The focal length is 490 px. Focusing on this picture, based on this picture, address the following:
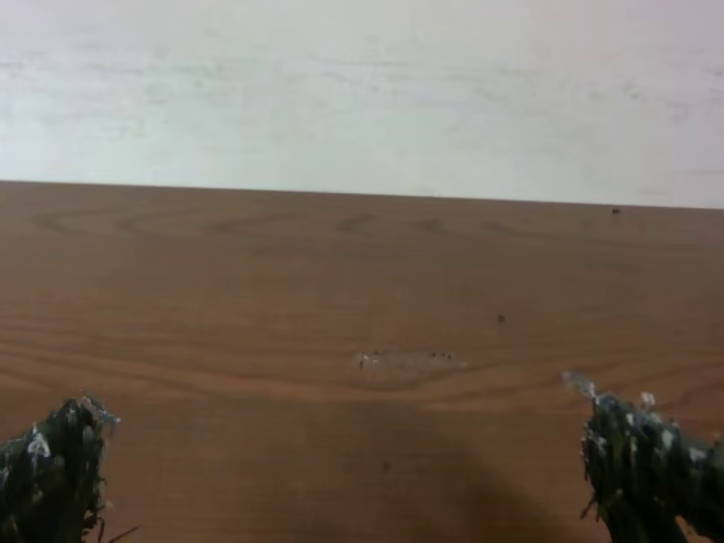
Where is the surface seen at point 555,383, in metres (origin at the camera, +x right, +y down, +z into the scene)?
(0.136, 0.079, 0.353)

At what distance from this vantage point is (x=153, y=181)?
600 mm

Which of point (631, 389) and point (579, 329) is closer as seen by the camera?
point (631, 389)

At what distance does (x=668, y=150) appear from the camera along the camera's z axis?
60.3 centimetres

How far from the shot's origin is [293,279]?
1.456 ft

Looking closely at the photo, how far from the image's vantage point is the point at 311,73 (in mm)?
544

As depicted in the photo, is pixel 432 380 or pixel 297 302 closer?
pixel 432 380

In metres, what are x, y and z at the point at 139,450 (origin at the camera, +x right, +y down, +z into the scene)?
(-0.131, 0.105, 0.279)

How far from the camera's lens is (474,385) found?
0.346m

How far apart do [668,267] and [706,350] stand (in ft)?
0.438

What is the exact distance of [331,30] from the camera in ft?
1.720

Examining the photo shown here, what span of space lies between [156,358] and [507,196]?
0.460 metres

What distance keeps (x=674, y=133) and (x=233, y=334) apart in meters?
0.557

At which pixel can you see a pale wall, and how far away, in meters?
[337,76], 0.546 meters

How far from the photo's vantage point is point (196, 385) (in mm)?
326

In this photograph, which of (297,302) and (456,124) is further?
(456,124)

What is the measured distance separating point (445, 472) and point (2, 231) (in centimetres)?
49.6

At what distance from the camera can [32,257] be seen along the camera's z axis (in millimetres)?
448

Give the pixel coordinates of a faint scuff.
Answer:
(404, 362)
